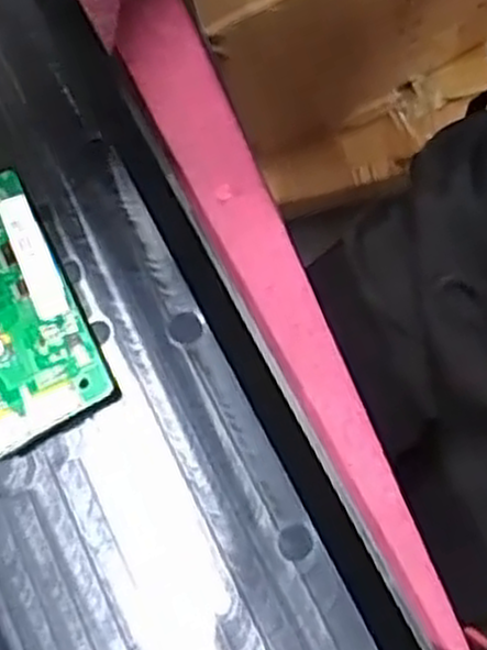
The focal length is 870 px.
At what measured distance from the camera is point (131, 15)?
0.348 meters

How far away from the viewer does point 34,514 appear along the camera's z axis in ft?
0.986

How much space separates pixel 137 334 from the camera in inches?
12.17

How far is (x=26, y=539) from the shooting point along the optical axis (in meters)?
0.298

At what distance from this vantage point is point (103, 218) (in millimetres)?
327

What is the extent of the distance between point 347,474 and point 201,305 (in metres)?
0.078

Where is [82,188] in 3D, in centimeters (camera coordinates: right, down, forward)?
(-6.0, -5.2, 33.0)

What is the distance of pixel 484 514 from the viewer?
456mm

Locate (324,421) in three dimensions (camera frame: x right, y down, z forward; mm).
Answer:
(28, 33, 299)

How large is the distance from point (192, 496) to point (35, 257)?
0.335ft

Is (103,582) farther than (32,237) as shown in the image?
No

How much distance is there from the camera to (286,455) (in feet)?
0.975

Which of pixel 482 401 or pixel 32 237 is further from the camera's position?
pixel 482 401

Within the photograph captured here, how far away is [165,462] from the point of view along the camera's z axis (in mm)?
297

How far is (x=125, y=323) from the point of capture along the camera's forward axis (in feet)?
1.020

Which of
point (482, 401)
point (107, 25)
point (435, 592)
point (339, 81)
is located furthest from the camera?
point (339, 81)

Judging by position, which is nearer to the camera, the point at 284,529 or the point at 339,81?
the point at 284,529

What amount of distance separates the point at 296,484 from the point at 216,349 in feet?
0.177

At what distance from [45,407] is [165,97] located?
12.8 centimetres

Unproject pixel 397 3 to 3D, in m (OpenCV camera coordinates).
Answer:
(0.136, -0.285, 0.740)

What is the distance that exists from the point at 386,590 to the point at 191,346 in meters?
0.103

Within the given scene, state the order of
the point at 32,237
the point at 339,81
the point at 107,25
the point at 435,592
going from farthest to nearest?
the point at 339,81
the point at 107,25
the point at 32,237
the point at 435,592

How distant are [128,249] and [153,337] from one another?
0.036 metres
